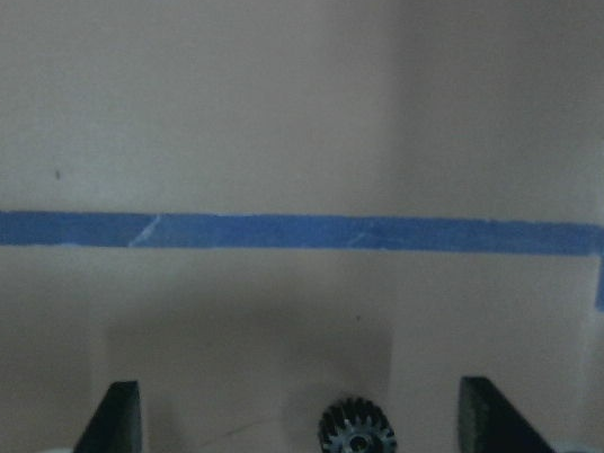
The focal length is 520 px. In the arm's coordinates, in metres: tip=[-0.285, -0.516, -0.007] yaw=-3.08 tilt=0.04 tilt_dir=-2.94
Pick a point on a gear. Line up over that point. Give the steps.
Gear: at (358, 442)
Spot straight below the gripper: (295, 390)
Gap right in the image ≈ 0.017 m
Gap up in the image ≈ -0.013 m
Image right, in the arm's axes = (cos(yaw), sin(yaw)) = (cos(-3.08), sin(-3.08)) = (-0.998, -0.062)
Image up, in the arm's axes = (-sin(yaw), cos(yaw)) = (0.062, -0.998)
Move = gap right * image right + gap up * image up = 0.017 * (-0.998, -0.062) + (-0.013) * (0.062, -0.998) = (-0.018, 0.012) m
New position = tip + move = (-0.285, -0.516) + (-0.018, 0.012) = (-0.303, -0.504) m
Distance to move = sqrt((-0.018)^2 + 0.012^2) = 0.022 m
Lined up before moving (within 0.02 m)? 0.022 >= 0.02, so no
